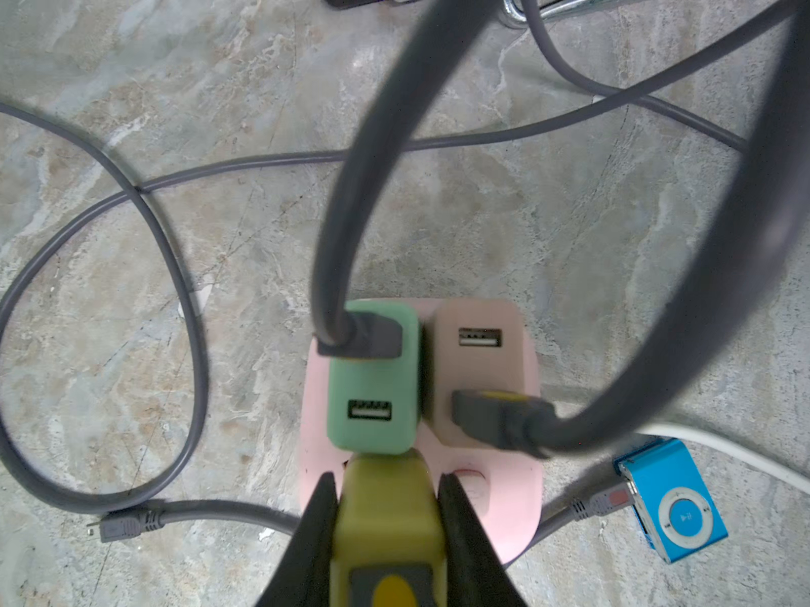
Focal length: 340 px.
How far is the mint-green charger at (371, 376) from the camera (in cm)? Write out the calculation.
Real size ≈ 2.5 cm
Edge pixels: (328, 375), (419, 379)
Size in pixels = √((419 - 328)² + (379 - 375)²) = 91 px
Depth = focal length × real size / size in pixels = 340 × 2.5 / 91 = 9.3 cm
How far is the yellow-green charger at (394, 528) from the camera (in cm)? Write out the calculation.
Real size ≈ 2.2 cm
Edge pixels: (334, 528), (442, 528)
Size in pixels = 442 - 334 = 108 px
Depth = focal length × real size / size in pixels = 340 × 2.2 / 108 = 6.9 cm
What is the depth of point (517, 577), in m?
0.155
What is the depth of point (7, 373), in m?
0.176
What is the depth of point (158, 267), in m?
0.184
